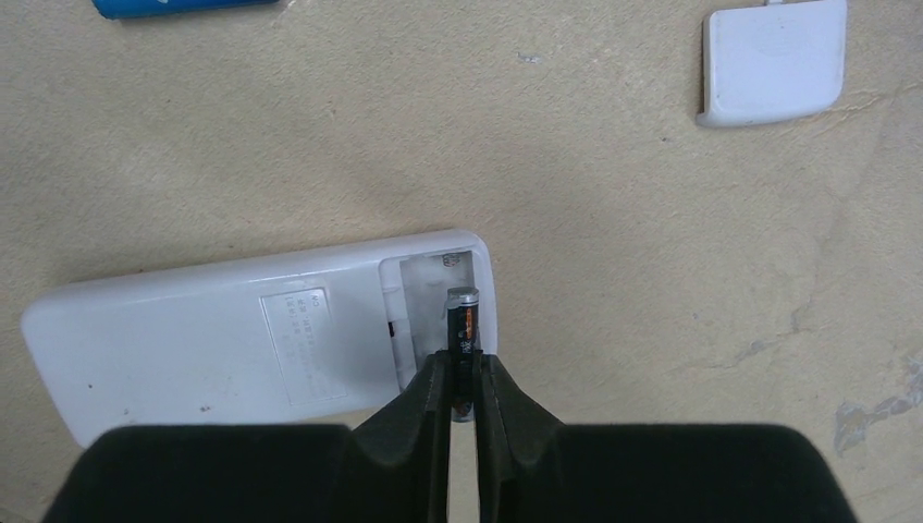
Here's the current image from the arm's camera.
end effector advance needed to reach the dark battery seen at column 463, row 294: 0.3 in
